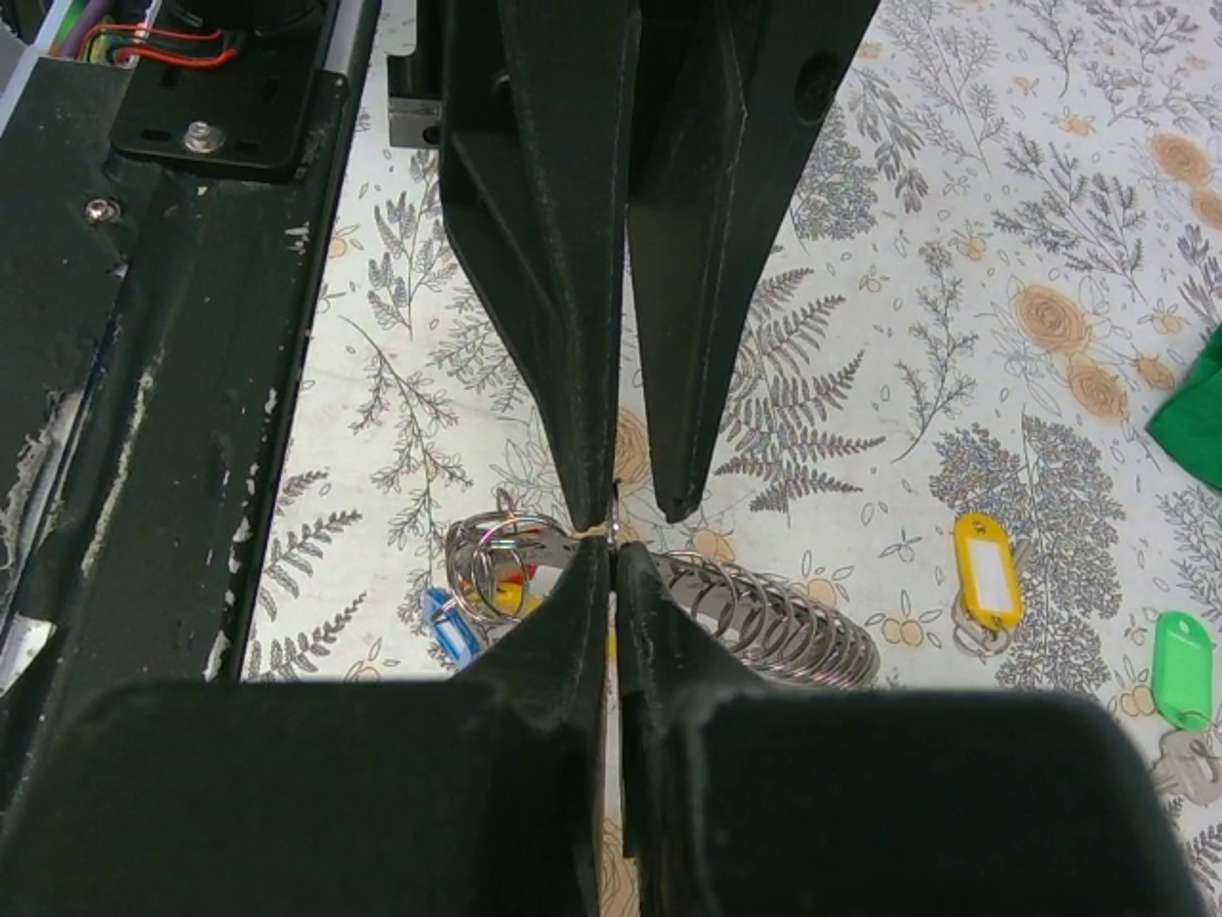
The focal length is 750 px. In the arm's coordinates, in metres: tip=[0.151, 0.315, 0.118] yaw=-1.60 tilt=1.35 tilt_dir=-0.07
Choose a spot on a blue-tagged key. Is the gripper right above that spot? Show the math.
Blue-tagged key: at (451, 631)
Where the gripper would land: (559, 674)
Offset right in the picture: about -0.035 m
Offset up in the picture: about 0.011 m
Picture right, in the arm's axes = (cos(yaw), sin(yaw)) = (cos(-1.60), sin(-1.60)) = (-0.029, -1.000)
Picture up, in the arm's axes = (-sin(yaw), cos(yaw)) = (1.000, -0.029)
Move = offset right * picture right + offset up * picture up = -0.035 * (-0.029, -1.000) + 0.011 * (1.000, -0.029) = (0.012, 0.035) m
Target = tip + move = (0.151, 0.315) + (0.012, 0.035) = (0.163, 0.350) m
Length of the move = sqrt(0.012^2 + 0.035^2) = 0.037 m
Lined up (within 0.02 m)? 0.037 >= 0.02, so no
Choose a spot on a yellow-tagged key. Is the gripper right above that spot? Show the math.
Yellow-tagged key: at (982, 545)
Where the gripper would land: (559, 674)
Offset right in the picture: about 0.163 m
Offset up in the picture: about 0.056 m
Picture right, in the arm's axes = (cos(yaw), sin(yaw)) = (cos(-1.60), sin(-1.60)) = (-0.029, -1.000)
Picture up, in the arm's axes = (-sin(yaw), cos(yaw)) = (1.000, -0.029)
Move = offset right * picture right + offset up * picture up = 0.163 * (-0.029, -1.000) + 0.056 * (1.000, -0.029) = (0.051, -0.165) m
Target = tip + move = (0.151, 0.315) + (0.051, -0.165) = (0.202, 0.150) m
Length of the move = sqrt(0.051^2 + (-0.165)^2) = 0.173 m
Lined up (within 0.02 m)? 0.173 >= 0.02, so no
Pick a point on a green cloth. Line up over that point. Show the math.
Green cloth: at (1186, 425)
Where the gripper would land: (559, 674)
Offset right in the picture: about 0.279 m
Offset up in the picture: about 0.120 m
Picture right, in the arm's axes = (cos(yaw), sin(yaw)) = (cos(-1.60), sin(-1.60)) = (-0.029, -1.000)
Picture up, in the arm's axes = (-sin(yaw), cos(yaw)) = (1.000, -0.029)
Move = offset right * picture right + offset up * picture up = 0.279 * (-0.029, -1.000) + 0.120 * (1.000, -0.029) = (0.112, -0.282) m
Target = tip + move = (0.151, 0.315) + (0.112, -0.282) = (0.263, 0.033) m
Length of the move = sqrt(0.112^2 + (-0.282)^2) = 0.303 m
Lined up to begin with (within 0.02 m)? 0.303 >= 0.02, so no
